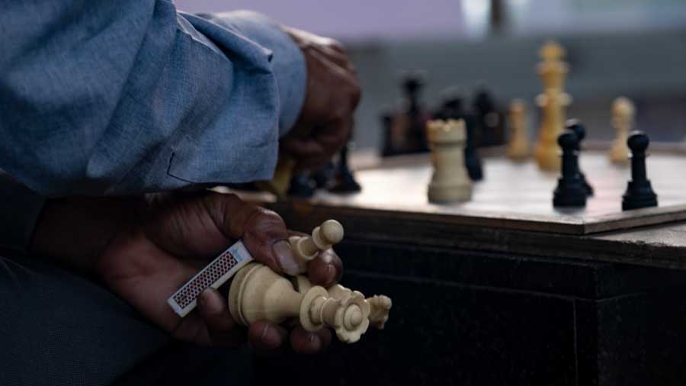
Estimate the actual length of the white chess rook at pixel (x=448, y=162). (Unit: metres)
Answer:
In the real world, the longest dimension of the white chess rook at pixel (x=448, y=162) is about 0.050 m.
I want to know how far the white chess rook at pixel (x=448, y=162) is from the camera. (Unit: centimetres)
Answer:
In this image, the depth of the white chess rook at pixel (x=448, y=162) is roughly 93.7 cm.
